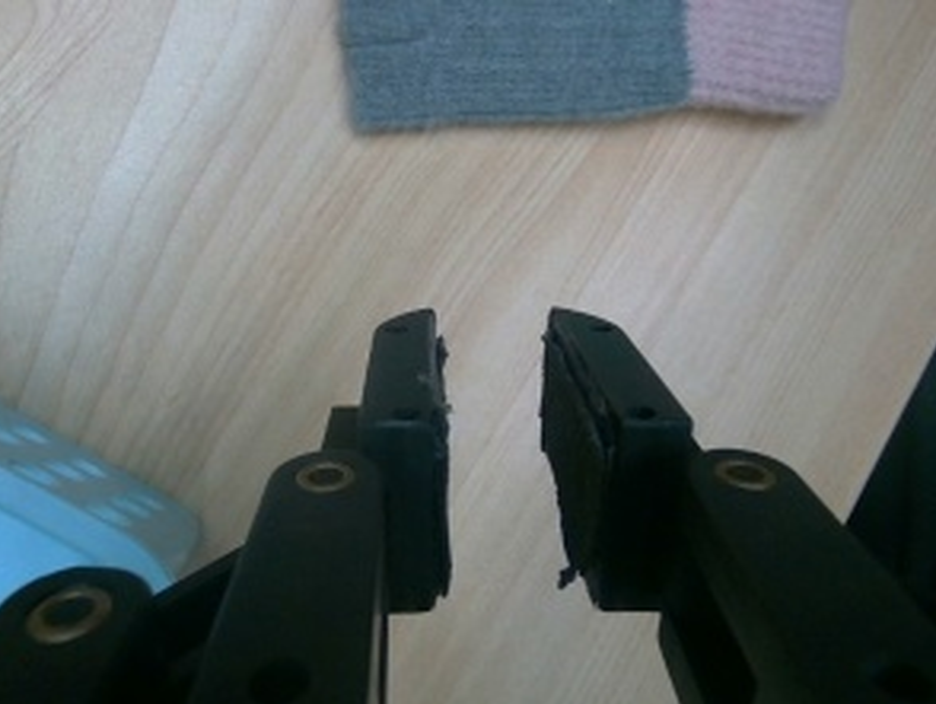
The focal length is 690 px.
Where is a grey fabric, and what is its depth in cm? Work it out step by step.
Location: (463, 62)
Endpoints: (348, 65), (686, 65)
Apparent size = 686 - 348 = 338 px
Real size ≈ 9.7 cm
Depth = focal length · real size / apparent size = 690 · 9.7 / 338 = 19.8 cm
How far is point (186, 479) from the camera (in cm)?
18.3
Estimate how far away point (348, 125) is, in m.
0.194
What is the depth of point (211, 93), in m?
0.188
